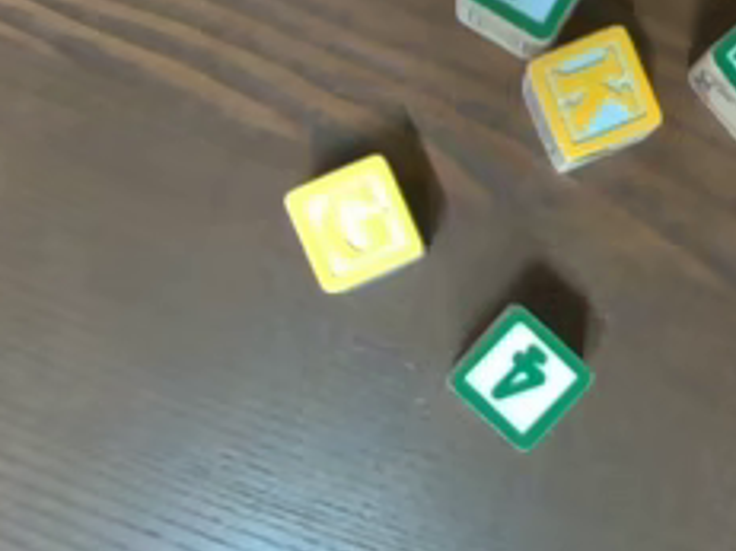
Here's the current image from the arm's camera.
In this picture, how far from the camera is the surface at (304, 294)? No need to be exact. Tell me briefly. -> 321 millimetres, roughly.
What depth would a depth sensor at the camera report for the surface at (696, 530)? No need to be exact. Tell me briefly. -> Roughly 308 millimetres.
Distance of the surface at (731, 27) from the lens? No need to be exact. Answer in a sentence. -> The depth is 310 millimetres.
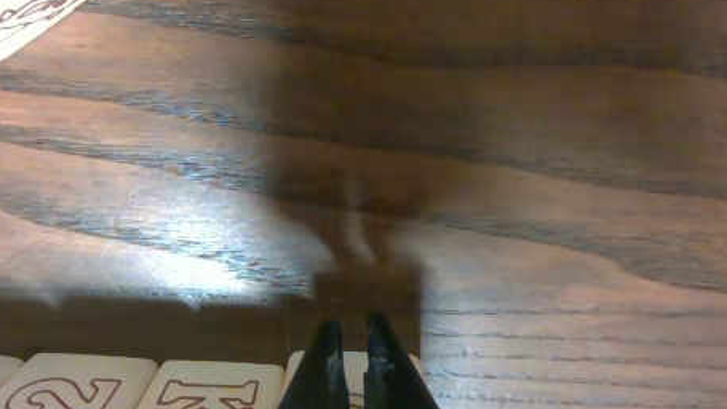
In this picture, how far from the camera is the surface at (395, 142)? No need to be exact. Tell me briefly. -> 107 millimetres, roughly.
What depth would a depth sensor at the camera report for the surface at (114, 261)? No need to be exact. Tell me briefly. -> Roughly 113 millimetres.
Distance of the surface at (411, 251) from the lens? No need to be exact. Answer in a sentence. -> The depth is 114 millimetres.
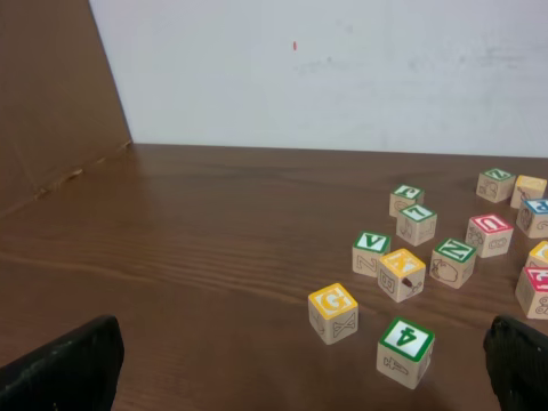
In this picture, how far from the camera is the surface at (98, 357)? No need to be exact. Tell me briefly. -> 89 millimetres, roughly.
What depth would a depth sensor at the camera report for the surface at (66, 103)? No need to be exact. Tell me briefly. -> Roughly 617 millimetres.
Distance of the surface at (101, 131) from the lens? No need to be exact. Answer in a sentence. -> The depth is 688 millimetres.
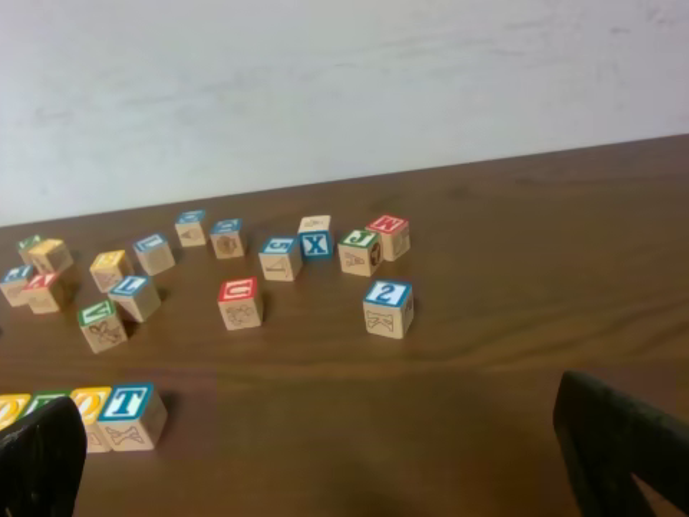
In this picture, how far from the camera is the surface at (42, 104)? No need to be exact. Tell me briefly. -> 562 millimetres, roughly.
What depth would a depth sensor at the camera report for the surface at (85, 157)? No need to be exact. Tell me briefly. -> Roughly 600 millimetres.
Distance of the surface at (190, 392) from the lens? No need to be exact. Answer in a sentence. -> The depth is 330 millimetres.
